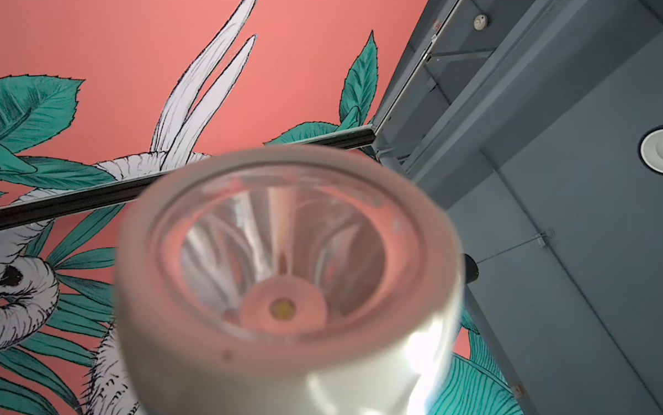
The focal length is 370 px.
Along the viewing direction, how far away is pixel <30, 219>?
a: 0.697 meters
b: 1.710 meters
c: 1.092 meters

a: 0.697 meters

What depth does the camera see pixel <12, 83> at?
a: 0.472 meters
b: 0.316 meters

a: 0.472 meters

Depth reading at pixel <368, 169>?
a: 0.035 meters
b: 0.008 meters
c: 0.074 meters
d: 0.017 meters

c: 0.074 meters

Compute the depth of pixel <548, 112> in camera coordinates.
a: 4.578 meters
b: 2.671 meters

b: 2.671 meters

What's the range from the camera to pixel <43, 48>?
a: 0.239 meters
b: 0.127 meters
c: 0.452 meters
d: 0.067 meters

c: 0.452 meters

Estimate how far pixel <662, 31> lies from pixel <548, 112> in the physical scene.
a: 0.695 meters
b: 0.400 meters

a: 0.695 meters

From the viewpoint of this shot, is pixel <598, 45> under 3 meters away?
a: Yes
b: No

a: Yes

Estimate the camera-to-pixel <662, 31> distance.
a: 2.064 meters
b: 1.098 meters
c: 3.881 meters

a: 2.064 meters

